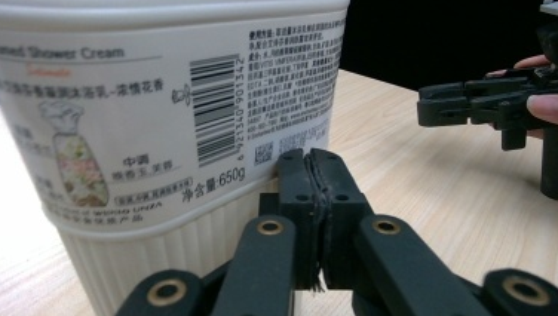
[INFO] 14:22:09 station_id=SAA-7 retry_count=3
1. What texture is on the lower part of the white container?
Vertical ridges
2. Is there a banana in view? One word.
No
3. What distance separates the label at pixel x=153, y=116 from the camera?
8.6 centimetres
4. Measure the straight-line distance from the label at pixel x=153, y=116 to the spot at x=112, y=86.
1.3 centimetres
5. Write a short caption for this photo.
A black gripper reaches toward a white container on a wooden surface.
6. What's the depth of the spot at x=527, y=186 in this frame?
30.6 centimetres
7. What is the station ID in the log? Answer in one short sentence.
The station ID is SAA-7.
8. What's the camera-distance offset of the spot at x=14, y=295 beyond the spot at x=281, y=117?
10.2 centimetres
